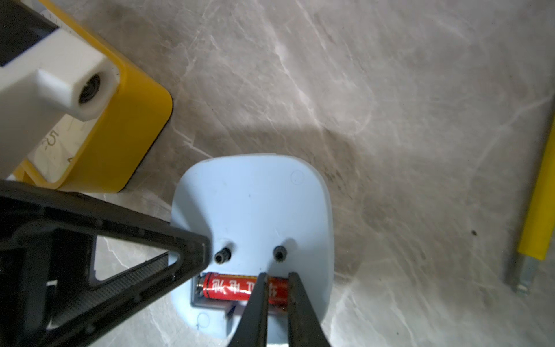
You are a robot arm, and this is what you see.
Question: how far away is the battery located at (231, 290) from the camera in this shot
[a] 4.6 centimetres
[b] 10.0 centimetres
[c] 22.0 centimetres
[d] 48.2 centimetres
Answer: b

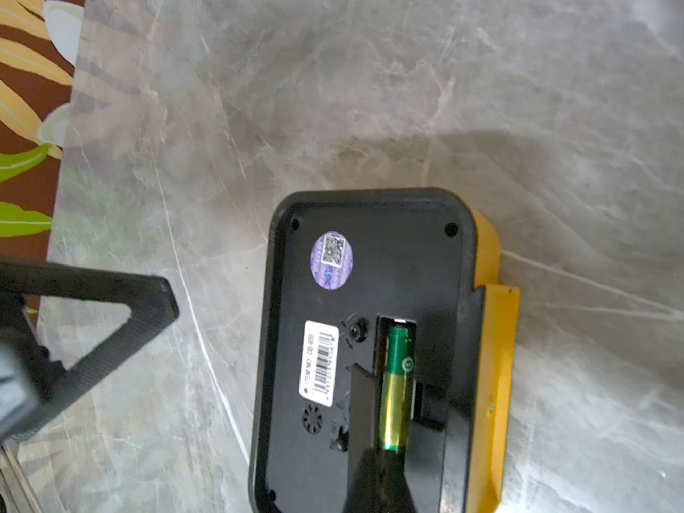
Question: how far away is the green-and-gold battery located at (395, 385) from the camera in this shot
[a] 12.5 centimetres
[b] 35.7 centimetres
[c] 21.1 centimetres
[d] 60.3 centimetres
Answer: a

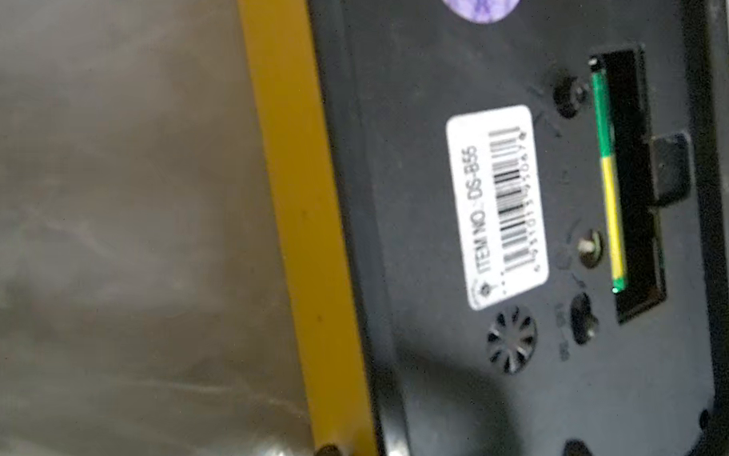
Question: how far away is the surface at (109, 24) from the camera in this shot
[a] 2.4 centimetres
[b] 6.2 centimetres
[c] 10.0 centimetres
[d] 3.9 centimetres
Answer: c

